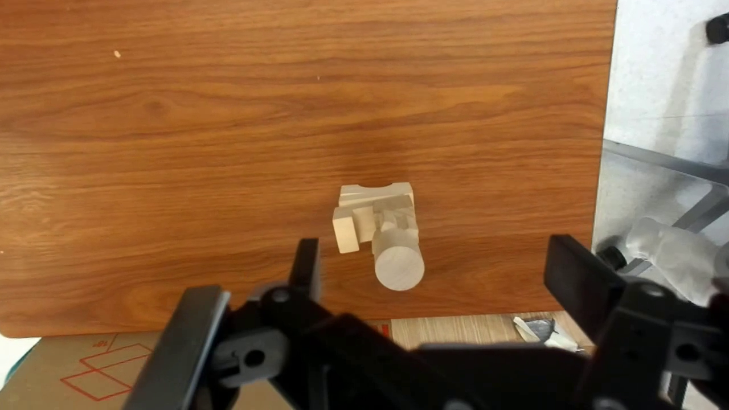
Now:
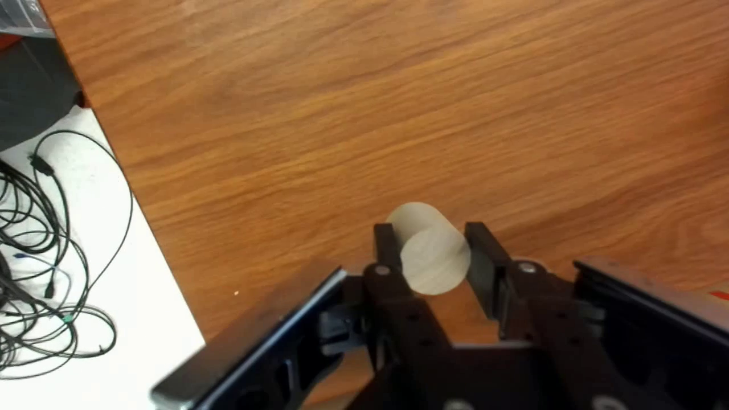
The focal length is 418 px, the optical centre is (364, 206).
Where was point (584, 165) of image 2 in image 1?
[240, 223]
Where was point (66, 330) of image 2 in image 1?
out of view
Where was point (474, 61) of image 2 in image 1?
[173, 143]
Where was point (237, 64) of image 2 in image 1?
[16, 105]
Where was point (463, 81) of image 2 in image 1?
[165, 153]
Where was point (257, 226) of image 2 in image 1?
[20, 209]
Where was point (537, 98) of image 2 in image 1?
[212, 175]
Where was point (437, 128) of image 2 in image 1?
[146, 178]
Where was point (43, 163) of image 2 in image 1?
out of view
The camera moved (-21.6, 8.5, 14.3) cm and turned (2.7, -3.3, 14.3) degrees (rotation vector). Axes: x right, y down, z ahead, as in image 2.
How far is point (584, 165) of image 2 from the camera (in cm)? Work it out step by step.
Match in image 1: (240, 223)
Lens distortion: small
Without the rotation = (240, 223) rotated by (-2.7, 3.3, -14.3) degrees = (275, 269)
Disparity in x = 275 - 584 = -309 px
Pixels from centre = 275 - 364 = -89 px
Depth = (focal length · move right - pixels from centre · move ahead) / disparity = (418 · (-21.6) - (-89) · 14.3) / (-309) = (-9028.8 - (-1272.7)) / (-309) = -7756.1 / (-309) = 25.1 cm
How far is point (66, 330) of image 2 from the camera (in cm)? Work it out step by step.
Match in image 1: out of view, so can't triangulate
Depth by eye ≈ 111.8 cm
